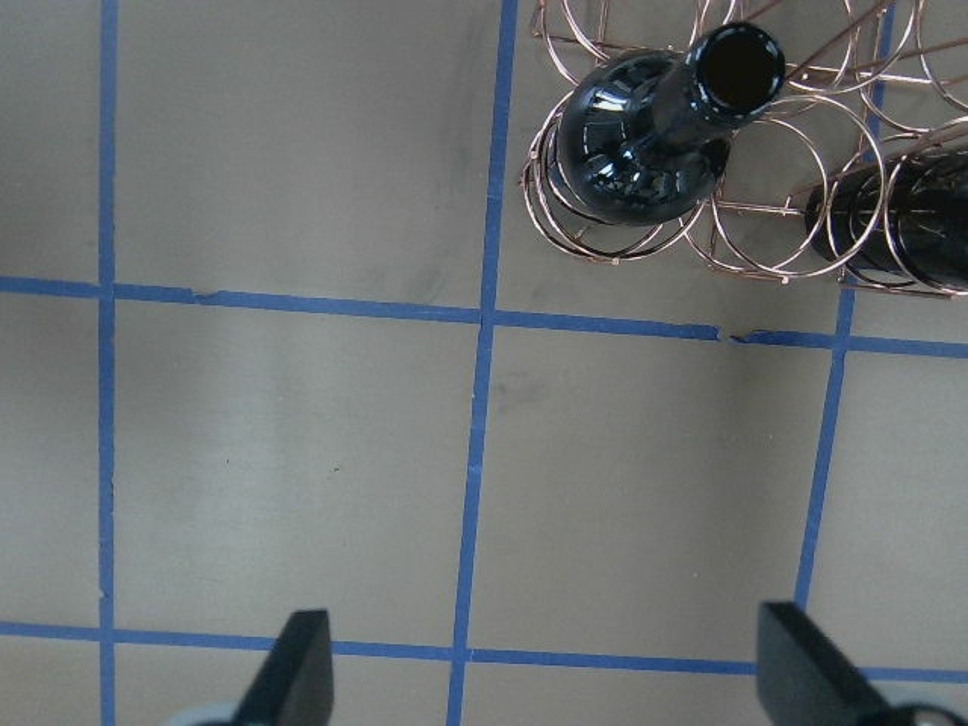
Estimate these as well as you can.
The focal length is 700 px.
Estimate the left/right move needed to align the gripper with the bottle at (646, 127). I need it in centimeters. right: 4
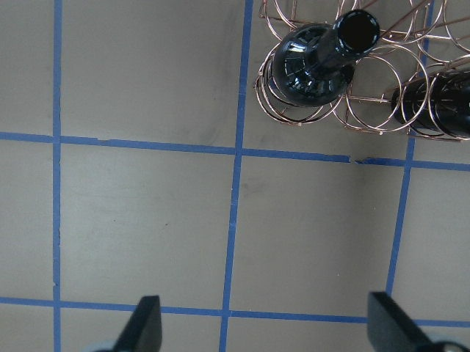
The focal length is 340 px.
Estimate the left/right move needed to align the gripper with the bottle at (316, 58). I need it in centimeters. right: 5
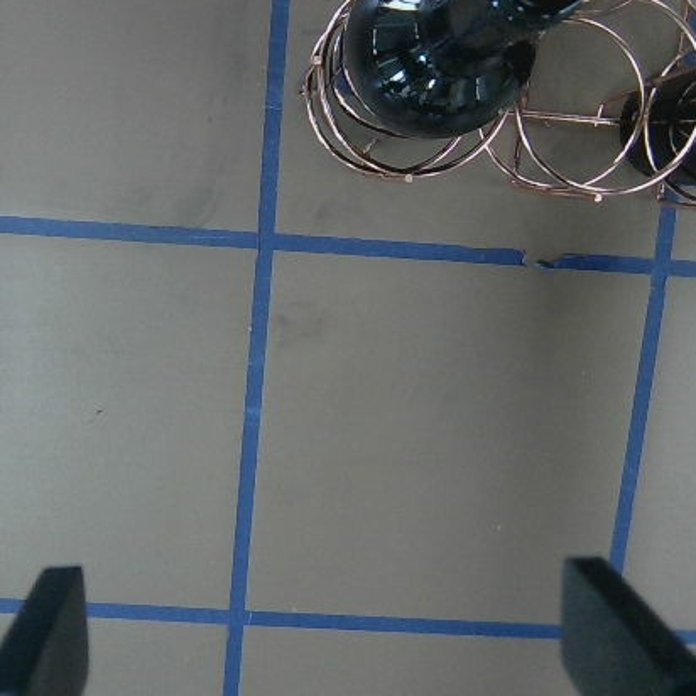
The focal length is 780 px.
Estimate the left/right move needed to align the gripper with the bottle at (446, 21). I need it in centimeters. right: 5
